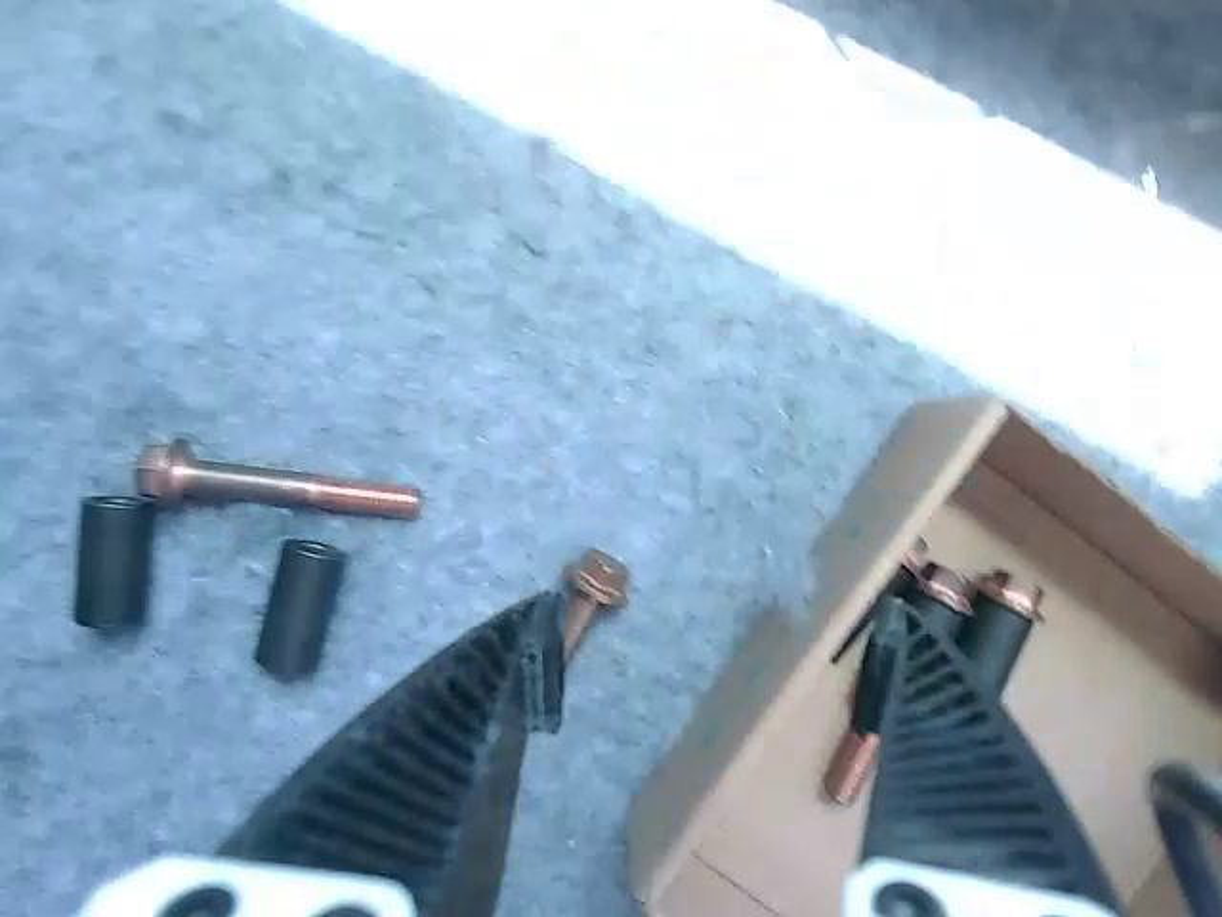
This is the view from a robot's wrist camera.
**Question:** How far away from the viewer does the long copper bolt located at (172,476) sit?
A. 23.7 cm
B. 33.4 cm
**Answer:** A

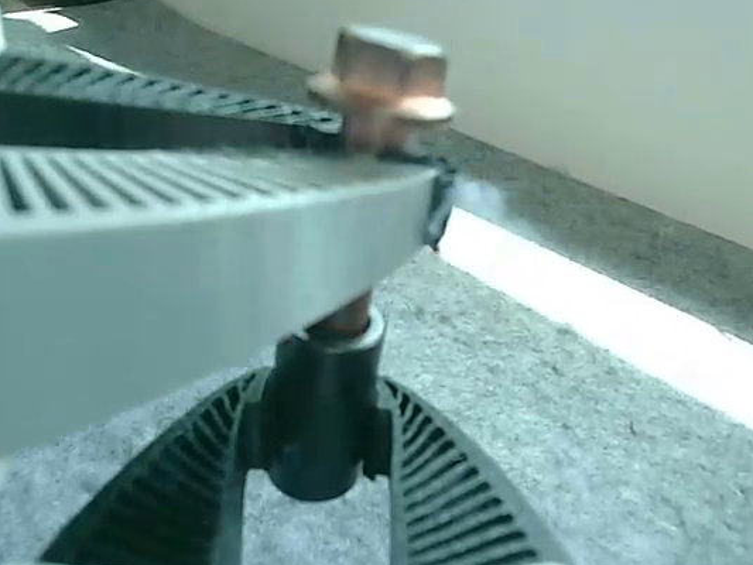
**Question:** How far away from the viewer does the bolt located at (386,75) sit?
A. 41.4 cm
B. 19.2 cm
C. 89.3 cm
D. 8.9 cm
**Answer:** D

